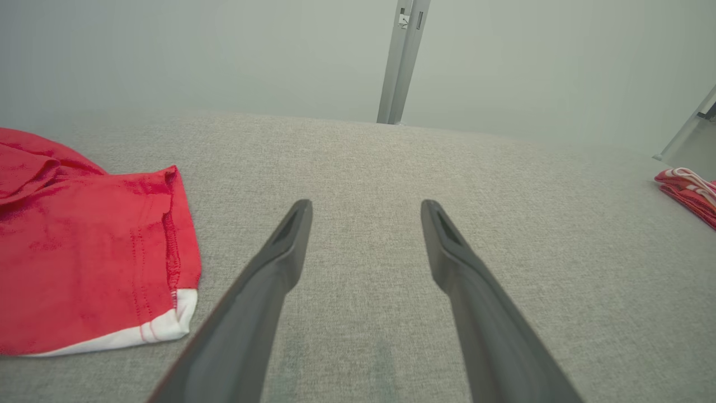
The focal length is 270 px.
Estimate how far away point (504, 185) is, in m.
0.29
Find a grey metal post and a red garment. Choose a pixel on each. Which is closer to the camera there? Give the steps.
Grey metal post: at (400, 61), depth ≈ 63.9 cm
Red garment: at (72, 241), depth ≈ 16.2 cm
Compare the depths: 16.2 < 63.9
Closer to the camera: red garment
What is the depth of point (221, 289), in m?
0.16
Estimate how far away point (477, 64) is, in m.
0.66
